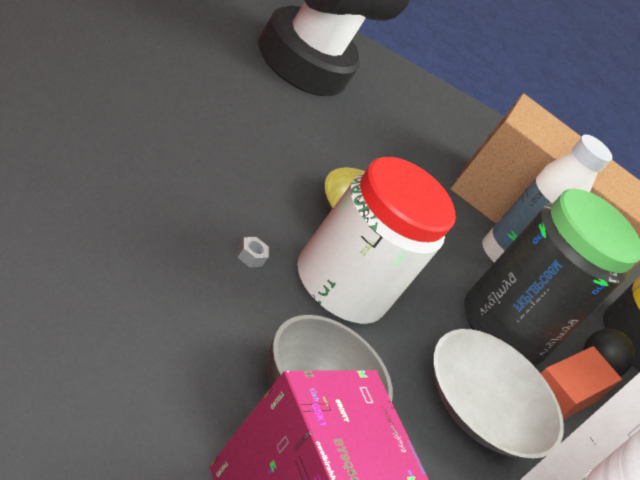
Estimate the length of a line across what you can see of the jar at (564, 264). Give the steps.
Actual span ~ 13.0 cm
Endpoints: (499, 338), (615, 209)
Apparent span = sqrt((615 - 499)**2 + (338 - 209)**2) = 173 px
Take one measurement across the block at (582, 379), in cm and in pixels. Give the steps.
Actual span ~ 3.9 cm
Endpoints: (571, 356), (593, 402)
Apparent span = sqrt((593 - 571)**2 + (402 - 356)**2) = 51 px
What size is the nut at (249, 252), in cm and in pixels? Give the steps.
Actual span ~ 2.1 cm
Endpoints: (238, 252), (267, 252)
Apparent span = 267 - 238 = 29 px
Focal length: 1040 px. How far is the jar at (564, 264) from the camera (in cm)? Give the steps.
Depth = focal length * actual span / apparent span = 1040 * 13.0 / 173 = 78.2 cm
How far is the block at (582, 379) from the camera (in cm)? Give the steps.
Depth = focal length * actual span / apparent span = 1040 * 3.9 / 51 = 79.5 cm
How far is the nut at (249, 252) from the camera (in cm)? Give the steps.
Depth = focal length * actual span / apparent span = 1040 * 2.1 / 29 = 75.3 cm
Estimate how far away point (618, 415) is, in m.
0.583
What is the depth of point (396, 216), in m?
0.678
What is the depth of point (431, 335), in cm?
77.9
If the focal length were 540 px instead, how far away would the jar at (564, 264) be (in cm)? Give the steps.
Depth = focal length * actual span / apparent span = 540 * 13.0 / 173 = 40.6 cm
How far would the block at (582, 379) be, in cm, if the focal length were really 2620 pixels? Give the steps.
Depth = focal length * actual span / apparent span = 2620 * 3.9 / 51 = 200.4 cm
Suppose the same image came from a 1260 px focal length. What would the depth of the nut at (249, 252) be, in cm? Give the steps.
Depth = focal length * actual span / apparent span = 1260 * 2.1 / 29 = 91.2 cm
